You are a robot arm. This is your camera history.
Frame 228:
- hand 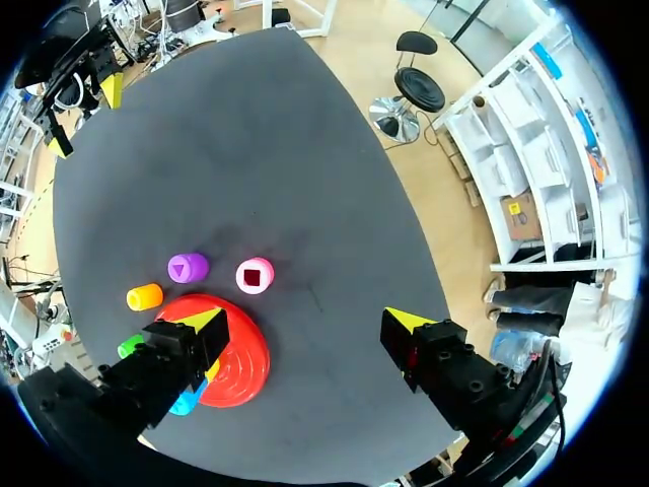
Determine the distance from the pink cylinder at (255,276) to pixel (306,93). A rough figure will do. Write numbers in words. Twenty-nine centimetres
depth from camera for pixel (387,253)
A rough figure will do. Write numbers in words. Twenty-eight centimetres
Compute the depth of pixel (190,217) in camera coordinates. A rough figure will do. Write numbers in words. Twenty-five centimetres
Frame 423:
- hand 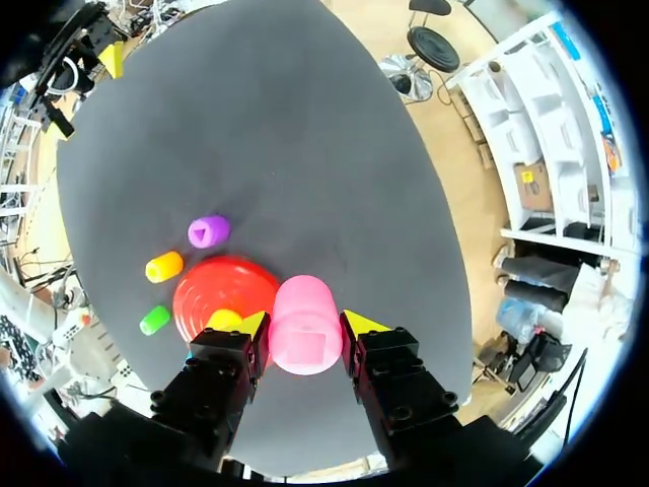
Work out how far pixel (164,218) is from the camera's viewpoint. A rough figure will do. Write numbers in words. Twenty-five centimetres
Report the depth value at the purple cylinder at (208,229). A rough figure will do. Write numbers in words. Twenty centimetres
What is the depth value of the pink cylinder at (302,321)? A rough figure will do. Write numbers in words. Nine centimetres
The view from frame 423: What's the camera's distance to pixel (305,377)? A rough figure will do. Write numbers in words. Twenty-nine centimetres
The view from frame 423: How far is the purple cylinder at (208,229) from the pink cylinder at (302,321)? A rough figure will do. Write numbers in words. Sixteen centimetres
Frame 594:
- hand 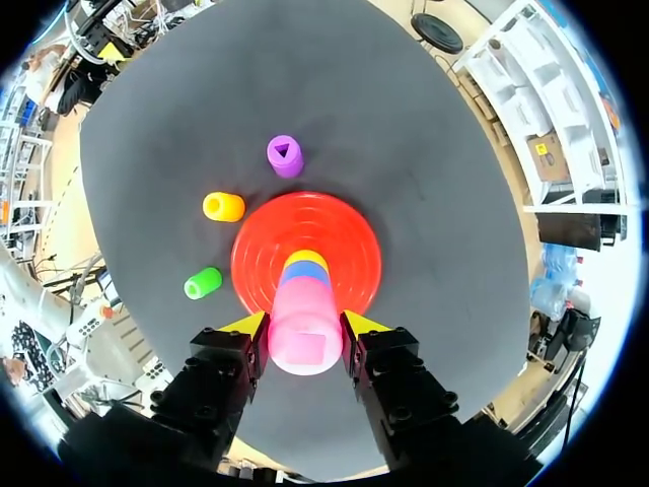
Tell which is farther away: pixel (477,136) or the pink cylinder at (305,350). Pixel (477,136)
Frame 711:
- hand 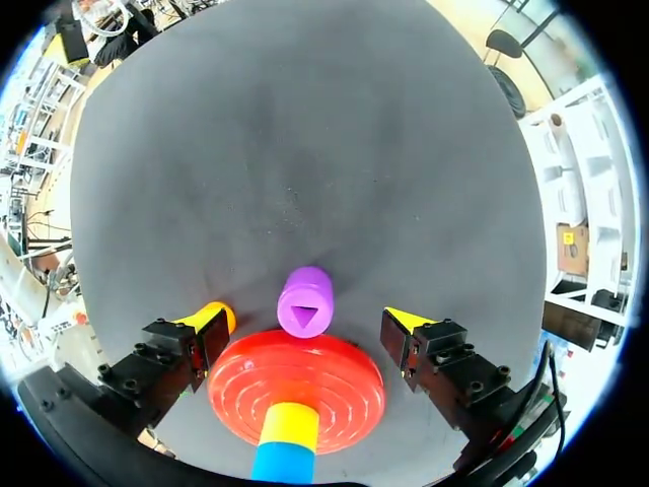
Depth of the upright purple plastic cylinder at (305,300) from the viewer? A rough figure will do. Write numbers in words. Eleven centimetres
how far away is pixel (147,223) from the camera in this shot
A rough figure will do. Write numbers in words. Seventeen centimetres
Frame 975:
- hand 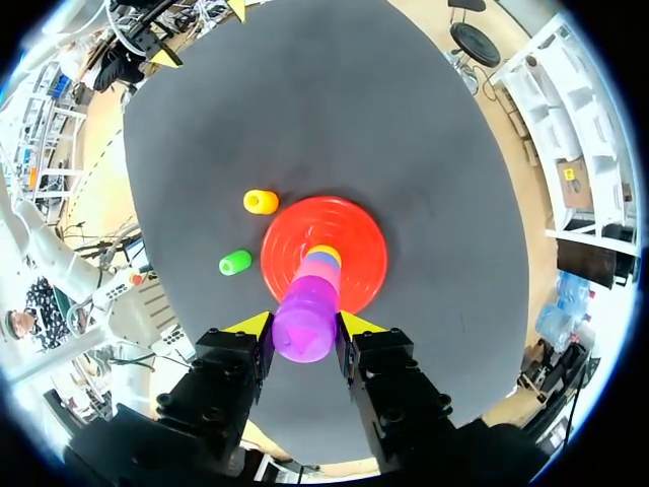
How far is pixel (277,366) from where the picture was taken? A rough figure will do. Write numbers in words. Thirty-two centimetres
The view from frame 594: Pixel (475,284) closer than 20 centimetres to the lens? No
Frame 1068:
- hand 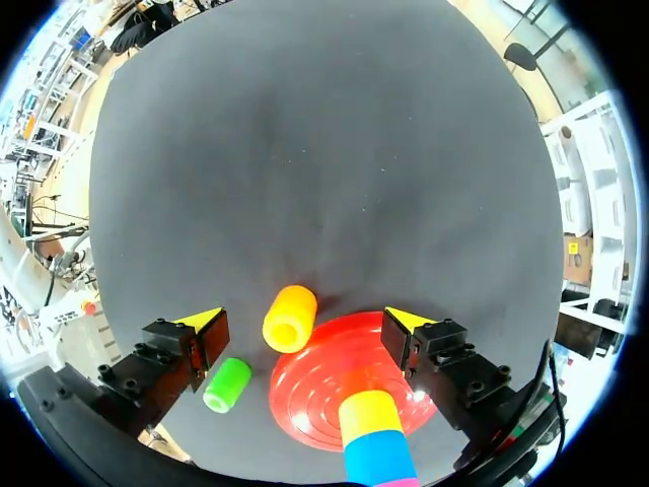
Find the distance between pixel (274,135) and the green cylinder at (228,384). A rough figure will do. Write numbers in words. Twenty centimetres
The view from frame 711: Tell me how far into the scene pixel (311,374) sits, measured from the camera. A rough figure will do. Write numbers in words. Fourteen centimetres
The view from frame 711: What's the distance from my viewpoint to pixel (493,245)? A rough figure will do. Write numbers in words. Fifteen centimetres
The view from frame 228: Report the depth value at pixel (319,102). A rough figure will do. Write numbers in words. Twenty-nine centimetres
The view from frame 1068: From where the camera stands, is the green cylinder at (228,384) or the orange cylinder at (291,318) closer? The orange cylinder
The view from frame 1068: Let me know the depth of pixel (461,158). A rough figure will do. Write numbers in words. Fifteen centimetres
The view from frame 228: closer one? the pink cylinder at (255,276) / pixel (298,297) The pink cylinder at (255,276)
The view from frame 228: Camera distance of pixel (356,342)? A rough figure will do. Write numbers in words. Twenty-six centimetres
